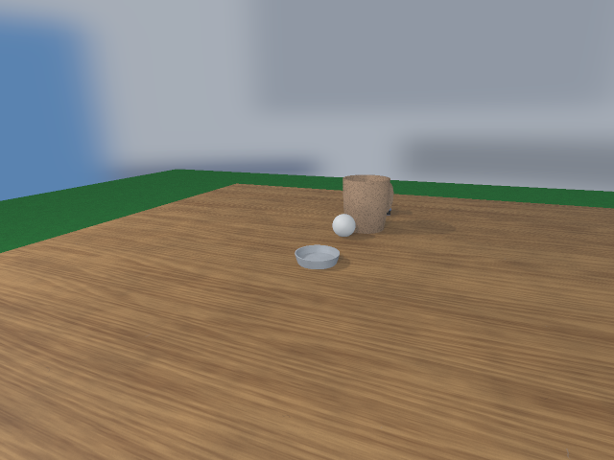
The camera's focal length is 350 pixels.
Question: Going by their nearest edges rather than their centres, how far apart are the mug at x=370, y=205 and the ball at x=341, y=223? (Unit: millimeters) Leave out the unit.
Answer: 8

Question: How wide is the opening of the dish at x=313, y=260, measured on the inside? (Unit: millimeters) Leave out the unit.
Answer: 61

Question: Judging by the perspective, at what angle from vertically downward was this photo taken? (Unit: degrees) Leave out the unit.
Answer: 73

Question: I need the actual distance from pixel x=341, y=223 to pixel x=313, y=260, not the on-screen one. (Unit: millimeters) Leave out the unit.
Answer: 114

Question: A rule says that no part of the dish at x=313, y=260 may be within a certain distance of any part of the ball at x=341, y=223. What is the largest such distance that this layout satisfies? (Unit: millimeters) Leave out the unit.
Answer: 72

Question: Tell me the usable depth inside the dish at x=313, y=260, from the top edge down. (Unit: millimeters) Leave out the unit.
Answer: 10

